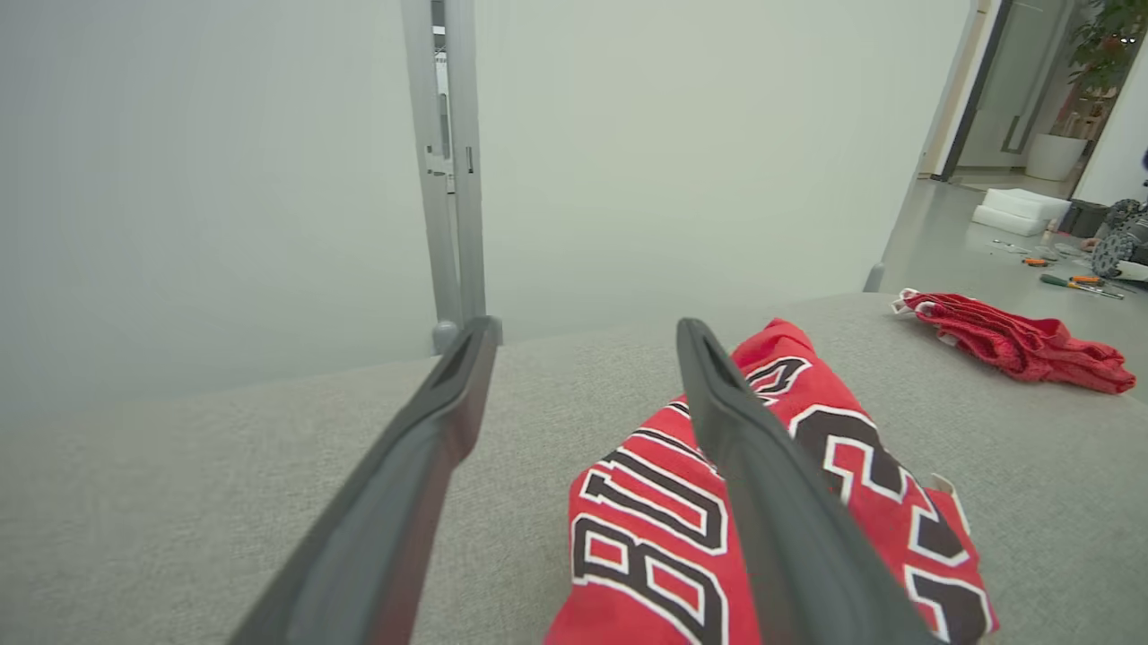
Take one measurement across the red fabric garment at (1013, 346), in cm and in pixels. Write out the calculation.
Physical size ≈ 5.4 cm
Edge pixels: (1007, 373), (1021, 316)
Size in the image = √((1021 - 1007)² + (373 - 316)²) = 59 px
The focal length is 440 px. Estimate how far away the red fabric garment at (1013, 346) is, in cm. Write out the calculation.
Distance from the camera = focal length × physical size / size in the image = 440 × 5.4 / 59 = 40.3 cm
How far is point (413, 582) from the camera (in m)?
0.064
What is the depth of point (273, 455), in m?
0.269
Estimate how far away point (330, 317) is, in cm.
61.6
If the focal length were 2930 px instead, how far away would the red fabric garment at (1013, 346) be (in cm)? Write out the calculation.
Distance from the camera = focal length × physical size / size in the image = 2930 × 5.4 / 59 = 268.2 cm
